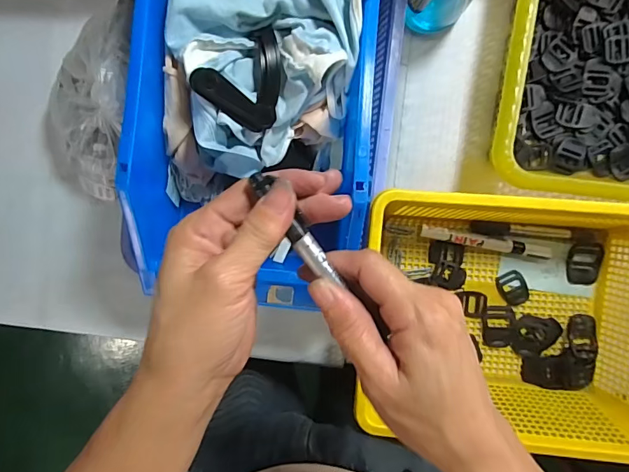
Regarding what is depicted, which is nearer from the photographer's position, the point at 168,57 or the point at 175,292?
the point at 175,292

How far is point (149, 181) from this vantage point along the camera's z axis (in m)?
0.367

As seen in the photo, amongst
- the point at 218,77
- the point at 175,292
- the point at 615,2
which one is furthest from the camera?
the point at 615,2

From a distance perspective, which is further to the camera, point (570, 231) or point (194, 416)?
point (570, 231)

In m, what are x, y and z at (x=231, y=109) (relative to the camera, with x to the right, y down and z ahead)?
(-0.073, -0.109, 0.353)

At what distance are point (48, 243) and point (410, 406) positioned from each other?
517 mm

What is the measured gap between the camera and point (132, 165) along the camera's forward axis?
33.2 centimetres

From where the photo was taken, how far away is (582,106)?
1.578ft

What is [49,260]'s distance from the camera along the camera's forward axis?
1.722 feet

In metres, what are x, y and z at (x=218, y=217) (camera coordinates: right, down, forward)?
(-0.050, -0.010, 0.210)

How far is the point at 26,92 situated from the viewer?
0.486 metres

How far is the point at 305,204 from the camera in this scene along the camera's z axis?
0.700 ft

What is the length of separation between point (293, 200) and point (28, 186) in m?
0.475

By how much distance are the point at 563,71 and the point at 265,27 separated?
1.080 ft

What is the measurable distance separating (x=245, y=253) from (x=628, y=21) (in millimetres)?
516

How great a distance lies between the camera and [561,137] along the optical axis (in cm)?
49.3

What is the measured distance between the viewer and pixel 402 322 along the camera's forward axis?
0.202 metres

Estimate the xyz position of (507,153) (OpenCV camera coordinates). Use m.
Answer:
(0.180, -0.079, 0.416)

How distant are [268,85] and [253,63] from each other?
0.107 ft

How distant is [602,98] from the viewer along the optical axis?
482mm

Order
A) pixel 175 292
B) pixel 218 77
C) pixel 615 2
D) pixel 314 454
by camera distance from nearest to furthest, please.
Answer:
pixel 175 292 → pixel 218 77 → pixel 314 454 → pixel 615 2

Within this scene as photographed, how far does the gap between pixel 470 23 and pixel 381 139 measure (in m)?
0.194

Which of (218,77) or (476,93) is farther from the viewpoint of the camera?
(476,93)
